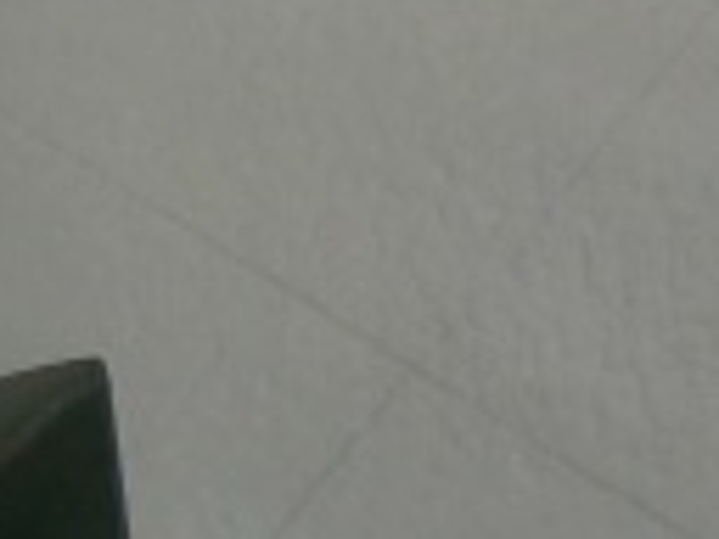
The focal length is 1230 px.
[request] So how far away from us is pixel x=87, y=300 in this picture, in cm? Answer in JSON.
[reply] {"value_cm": 22.7}
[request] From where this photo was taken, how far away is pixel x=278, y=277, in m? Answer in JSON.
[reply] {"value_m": 0.218}
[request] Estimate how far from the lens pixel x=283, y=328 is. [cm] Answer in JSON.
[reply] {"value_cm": 21.2}
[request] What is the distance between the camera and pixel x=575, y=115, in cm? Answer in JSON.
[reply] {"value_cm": 21.9}
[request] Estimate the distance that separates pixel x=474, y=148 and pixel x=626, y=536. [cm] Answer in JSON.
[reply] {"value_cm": 7.9}
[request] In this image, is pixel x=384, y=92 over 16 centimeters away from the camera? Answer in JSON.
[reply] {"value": true}
